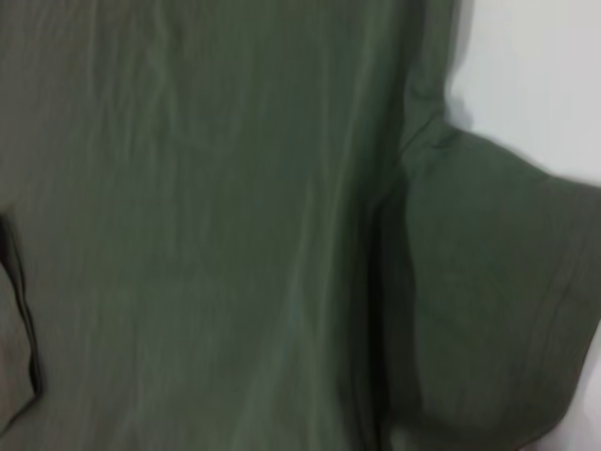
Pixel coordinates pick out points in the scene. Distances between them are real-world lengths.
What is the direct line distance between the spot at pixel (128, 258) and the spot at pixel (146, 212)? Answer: ~32 millimeters
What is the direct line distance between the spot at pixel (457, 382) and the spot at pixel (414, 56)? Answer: ~150 millimeters
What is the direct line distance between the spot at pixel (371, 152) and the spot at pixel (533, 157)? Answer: ~74 millimeters
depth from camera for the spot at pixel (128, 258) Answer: ~370 millimeters
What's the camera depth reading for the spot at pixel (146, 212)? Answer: ~371 millimeters
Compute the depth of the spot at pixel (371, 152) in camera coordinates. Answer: ~272 millimeters
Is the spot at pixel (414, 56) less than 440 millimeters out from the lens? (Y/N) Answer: Y
